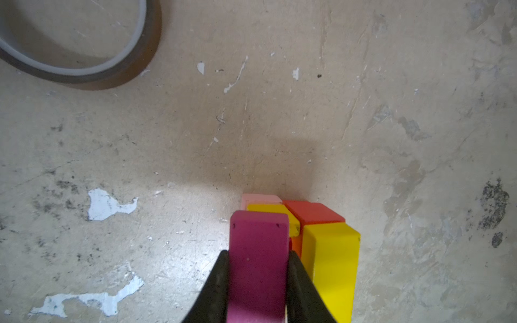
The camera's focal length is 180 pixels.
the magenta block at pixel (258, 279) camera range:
78 millimeters.
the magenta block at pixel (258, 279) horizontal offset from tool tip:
1 millimeter to the right.
